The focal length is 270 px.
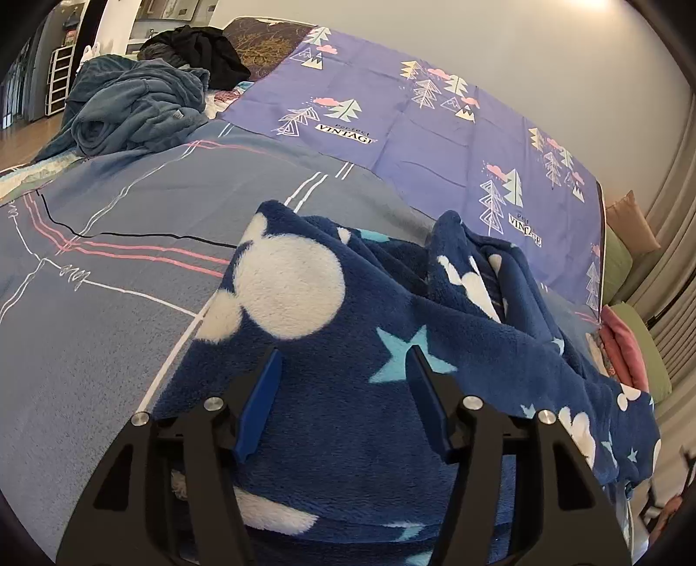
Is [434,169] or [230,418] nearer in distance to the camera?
[230,418]

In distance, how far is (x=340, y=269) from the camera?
149mm

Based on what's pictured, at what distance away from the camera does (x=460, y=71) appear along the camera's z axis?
2.619 ft

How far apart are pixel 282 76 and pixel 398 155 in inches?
21.99

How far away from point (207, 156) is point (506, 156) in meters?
0.913

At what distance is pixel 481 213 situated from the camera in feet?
2.068

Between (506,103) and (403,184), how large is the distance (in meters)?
0.839

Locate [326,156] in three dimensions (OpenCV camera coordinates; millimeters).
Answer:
(-42, -270, 526)

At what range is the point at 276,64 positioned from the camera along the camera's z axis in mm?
747

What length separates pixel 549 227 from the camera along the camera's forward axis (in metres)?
0.715

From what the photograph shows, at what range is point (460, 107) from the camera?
768mm

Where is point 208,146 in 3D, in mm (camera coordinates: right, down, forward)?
(-271, -271, 430)

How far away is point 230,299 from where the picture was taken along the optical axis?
126 mm

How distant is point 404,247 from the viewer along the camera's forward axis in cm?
22.2

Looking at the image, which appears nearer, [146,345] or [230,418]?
[230,418]

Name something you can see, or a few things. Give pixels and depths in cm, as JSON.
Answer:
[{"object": "navy fleece garment", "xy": [348, 348], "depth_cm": 13.1}]

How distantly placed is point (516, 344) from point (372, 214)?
0.208 meters

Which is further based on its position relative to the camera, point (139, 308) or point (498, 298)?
point (498, 298)
